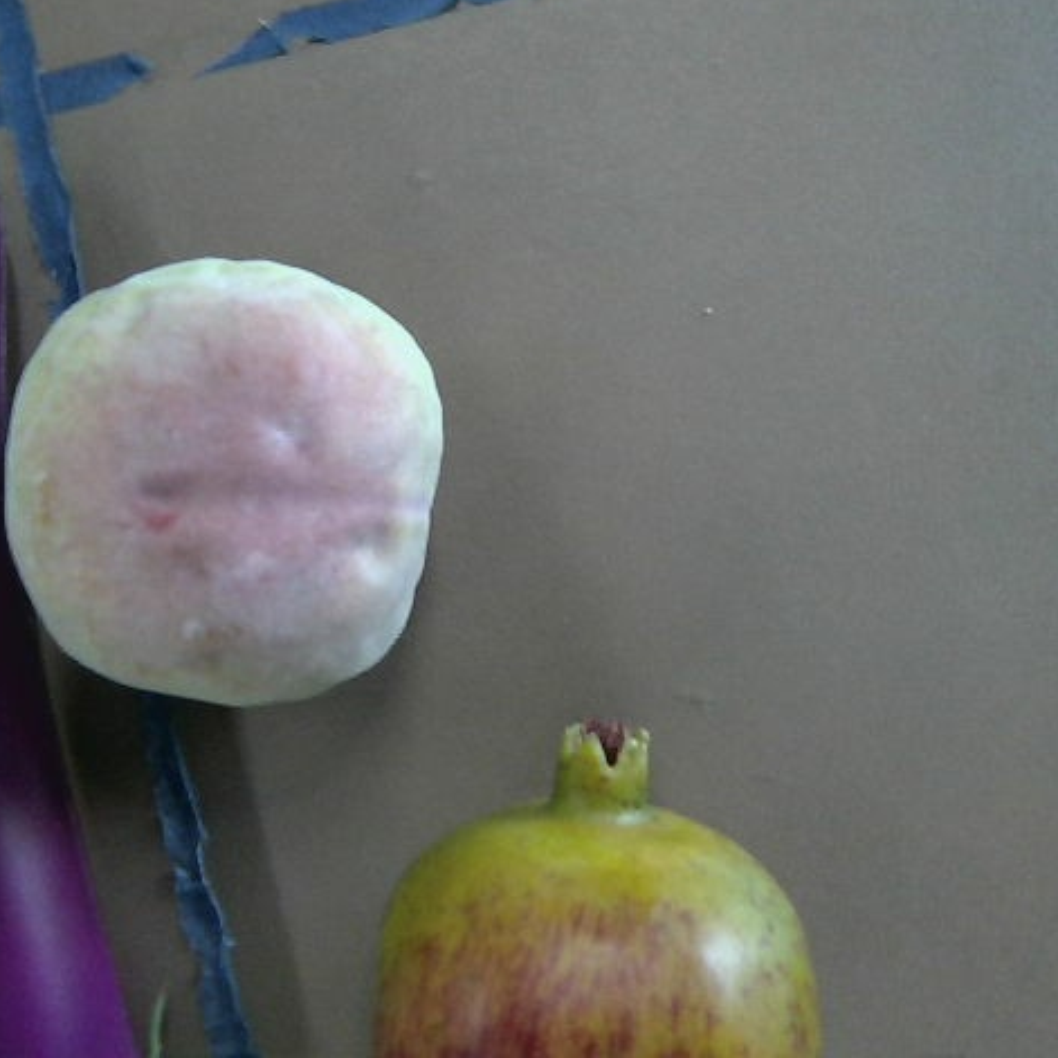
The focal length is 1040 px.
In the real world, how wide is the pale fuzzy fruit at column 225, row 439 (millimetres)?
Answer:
68 mm
